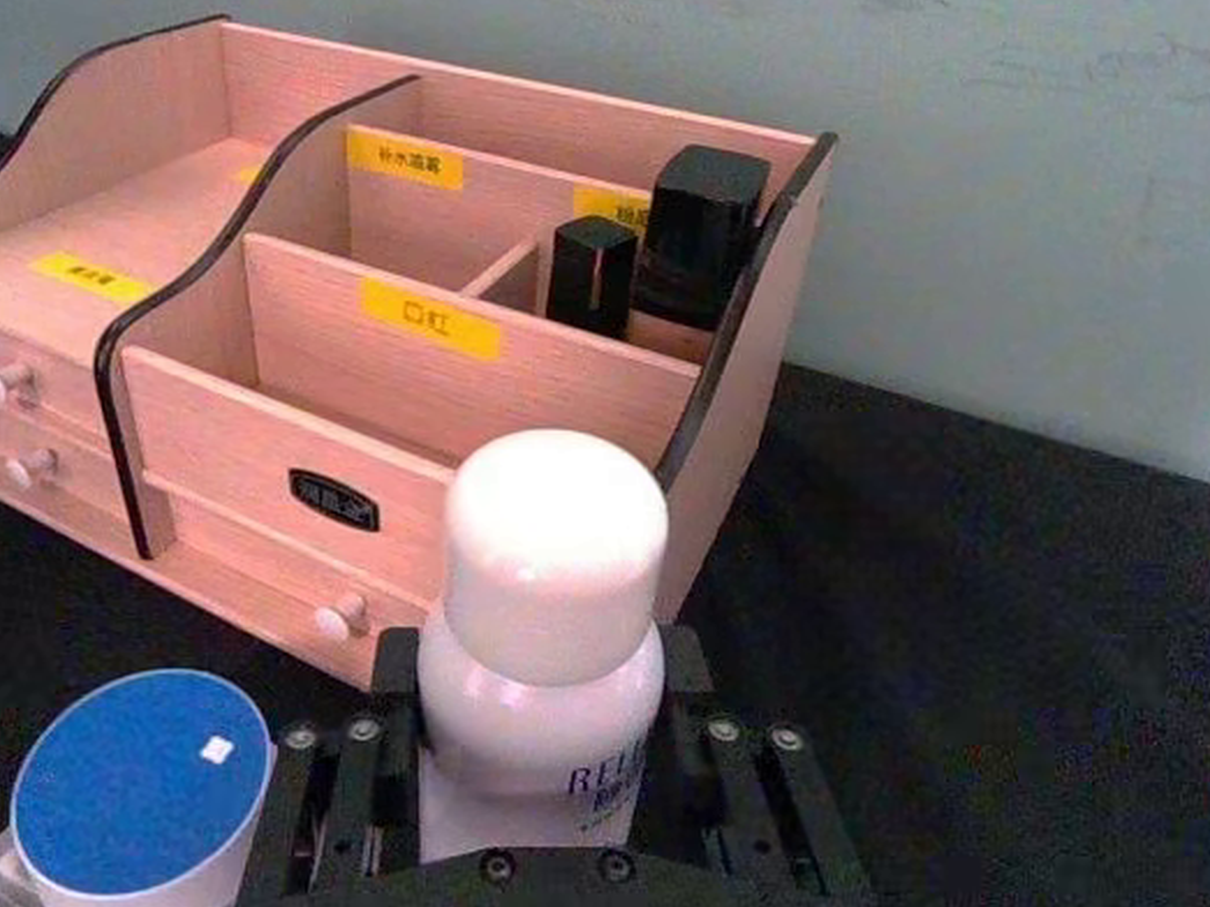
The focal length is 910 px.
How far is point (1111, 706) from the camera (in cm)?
28.7
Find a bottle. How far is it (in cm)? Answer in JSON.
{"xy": [537, 651], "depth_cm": 13.2}
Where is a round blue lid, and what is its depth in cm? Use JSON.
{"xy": [146, 773], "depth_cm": 19.7}
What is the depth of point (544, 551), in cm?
12.6
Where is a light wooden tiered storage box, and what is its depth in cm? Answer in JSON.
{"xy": [251, 257], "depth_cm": 30.5}
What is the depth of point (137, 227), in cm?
35.3
